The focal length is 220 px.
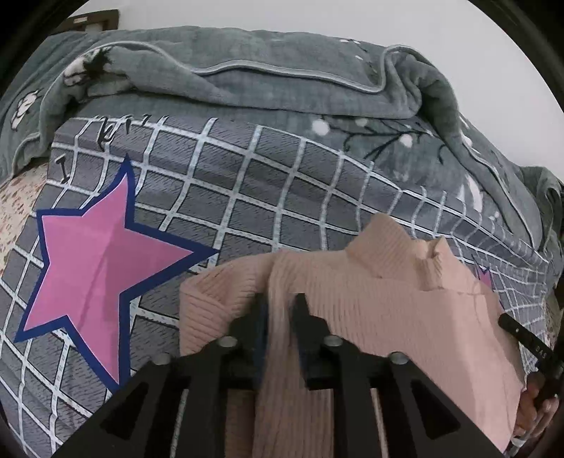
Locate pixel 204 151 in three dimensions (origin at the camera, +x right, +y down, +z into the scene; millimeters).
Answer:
(-61, -77, 159)

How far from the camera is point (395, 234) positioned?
170 mm

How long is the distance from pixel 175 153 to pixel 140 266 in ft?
0.315

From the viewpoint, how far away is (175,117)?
0.152 m

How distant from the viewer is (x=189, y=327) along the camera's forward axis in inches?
3.97

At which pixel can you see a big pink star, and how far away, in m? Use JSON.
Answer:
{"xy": [94, 264], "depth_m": 0.109}

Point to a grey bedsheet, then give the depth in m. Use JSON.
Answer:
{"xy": [267, 183], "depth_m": 0.185}

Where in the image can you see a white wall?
(317, 17)

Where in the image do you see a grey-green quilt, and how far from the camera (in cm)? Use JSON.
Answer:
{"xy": [282, 70], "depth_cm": 17.3}

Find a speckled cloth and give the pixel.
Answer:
(17, 197)

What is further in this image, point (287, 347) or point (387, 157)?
point (387, 157)

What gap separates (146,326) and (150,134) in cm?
14.8

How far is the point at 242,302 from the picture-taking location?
0.112m

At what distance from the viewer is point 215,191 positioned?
0.574 ft

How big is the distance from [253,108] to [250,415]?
0.245m

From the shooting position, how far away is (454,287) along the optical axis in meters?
0.169

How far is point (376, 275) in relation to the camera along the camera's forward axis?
0.515ft

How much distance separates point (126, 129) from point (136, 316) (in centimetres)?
15.3

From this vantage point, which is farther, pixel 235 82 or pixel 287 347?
pixel 235 82

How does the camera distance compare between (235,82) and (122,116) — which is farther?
(235,82)

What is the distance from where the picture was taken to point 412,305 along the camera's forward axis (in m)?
0.139

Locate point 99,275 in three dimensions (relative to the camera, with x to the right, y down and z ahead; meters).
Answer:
(-0.120, 0.020, 0.107)
